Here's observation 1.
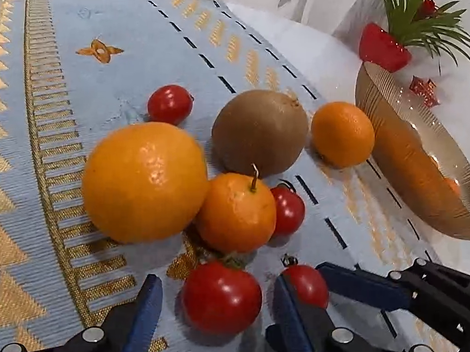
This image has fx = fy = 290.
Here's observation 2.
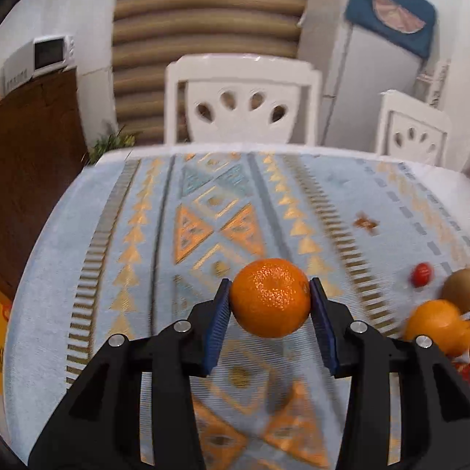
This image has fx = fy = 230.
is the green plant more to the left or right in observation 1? right
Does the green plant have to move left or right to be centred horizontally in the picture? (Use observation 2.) right
